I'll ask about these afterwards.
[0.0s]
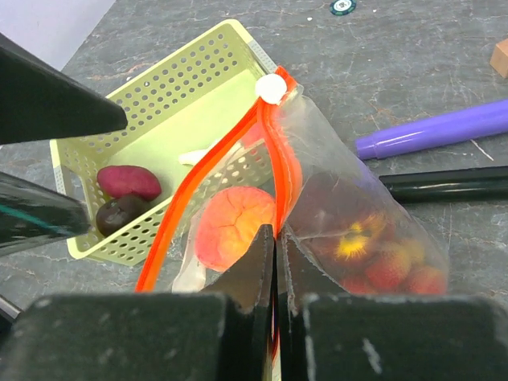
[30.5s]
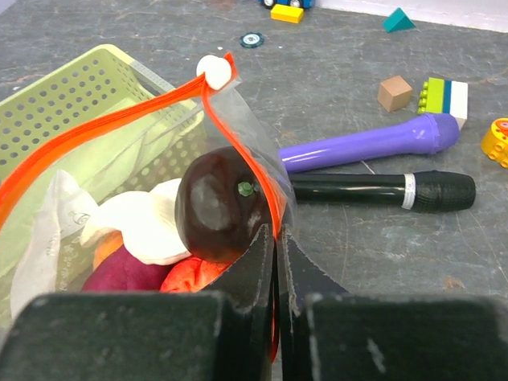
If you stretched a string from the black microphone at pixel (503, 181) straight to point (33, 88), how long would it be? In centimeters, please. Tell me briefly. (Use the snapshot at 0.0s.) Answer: Somewhere around 36.6 cm.
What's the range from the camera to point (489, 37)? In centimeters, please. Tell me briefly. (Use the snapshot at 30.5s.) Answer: Approximately 51.1 cm.
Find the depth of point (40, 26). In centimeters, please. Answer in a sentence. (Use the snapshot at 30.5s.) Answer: The depth is 65.8 cm.
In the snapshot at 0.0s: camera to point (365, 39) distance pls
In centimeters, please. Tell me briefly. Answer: Looks like 47.7 cm.
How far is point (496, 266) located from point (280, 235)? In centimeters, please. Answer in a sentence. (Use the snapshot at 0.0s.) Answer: The distance is about 28.4 cm.
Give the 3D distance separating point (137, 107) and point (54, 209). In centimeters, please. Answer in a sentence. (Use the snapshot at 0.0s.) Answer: It comes to 41.0 cm.
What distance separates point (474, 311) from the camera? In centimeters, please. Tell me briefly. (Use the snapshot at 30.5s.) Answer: About 3.1 cm.
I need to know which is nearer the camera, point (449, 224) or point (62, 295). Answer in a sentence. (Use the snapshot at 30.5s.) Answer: I'd say point (62, 295).
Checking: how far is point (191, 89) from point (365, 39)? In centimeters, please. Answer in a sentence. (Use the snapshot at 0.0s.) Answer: They're about 25.8 cm apart.
